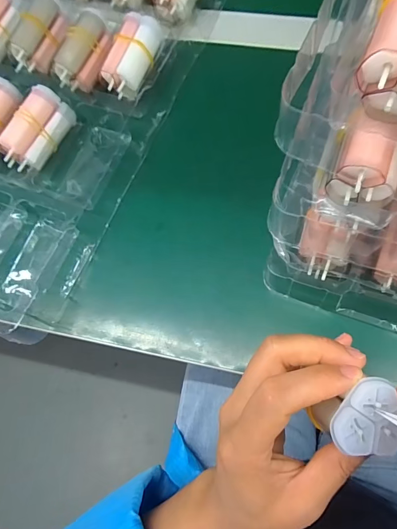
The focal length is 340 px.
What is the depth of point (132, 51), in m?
0.285
